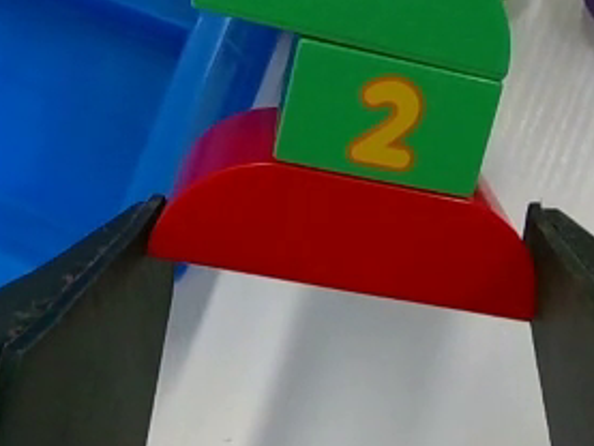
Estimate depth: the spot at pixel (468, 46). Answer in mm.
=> 119mm
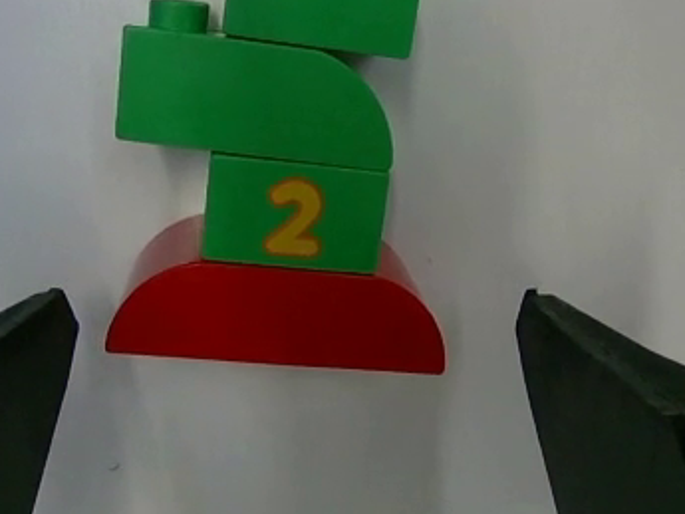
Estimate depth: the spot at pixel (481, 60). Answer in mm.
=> 161mm
